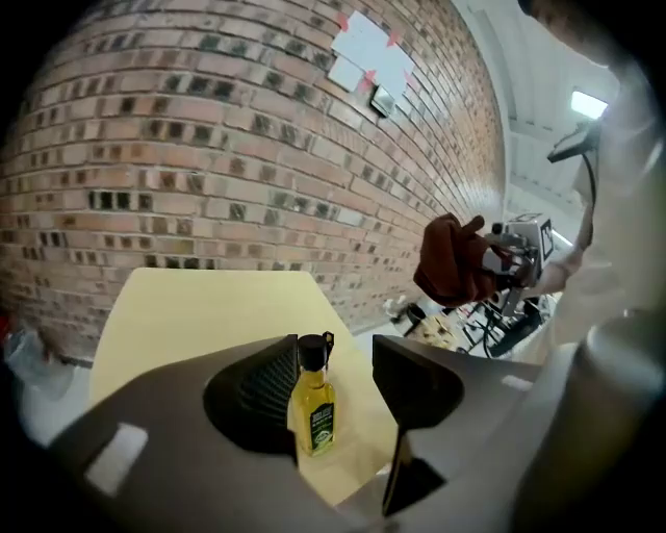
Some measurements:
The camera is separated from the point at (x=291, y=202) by 459 mm.
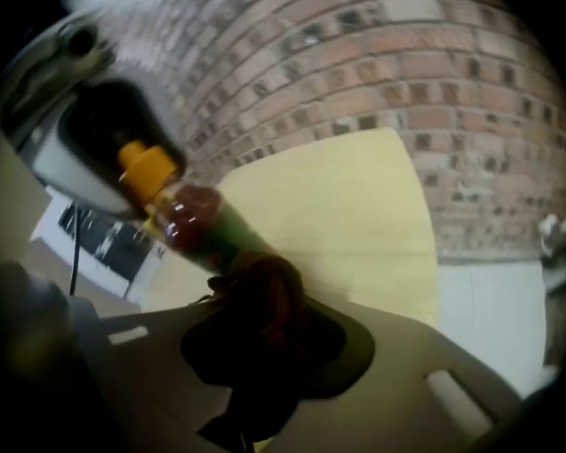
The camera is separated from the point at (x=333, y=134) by 318 mm.
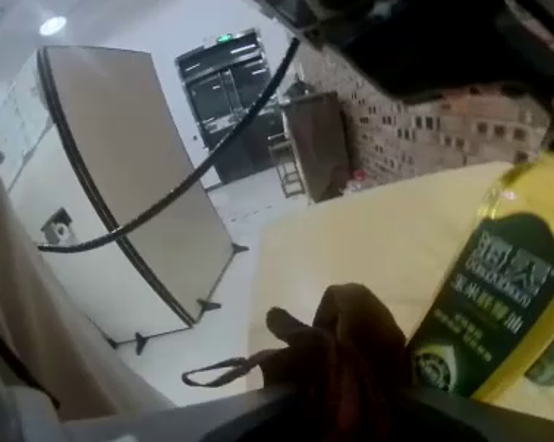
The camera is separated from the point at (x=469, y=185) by 324 mm.
